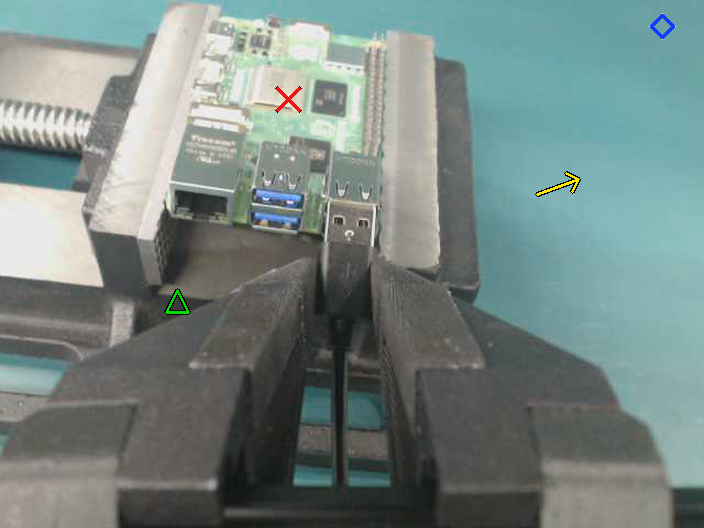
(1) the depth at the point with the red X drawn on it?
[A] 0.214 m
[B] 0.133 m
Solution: A
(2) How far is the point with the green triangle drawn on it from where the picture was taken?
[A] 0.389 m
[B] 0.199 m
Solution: B
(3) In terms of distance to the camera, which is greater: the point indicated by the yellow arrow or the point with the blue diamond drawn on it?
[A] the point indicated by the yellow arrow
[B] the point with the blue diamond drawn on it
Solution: B
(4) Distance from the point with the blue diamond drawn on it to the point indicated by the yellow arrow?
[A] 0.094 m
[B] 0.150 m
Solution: B
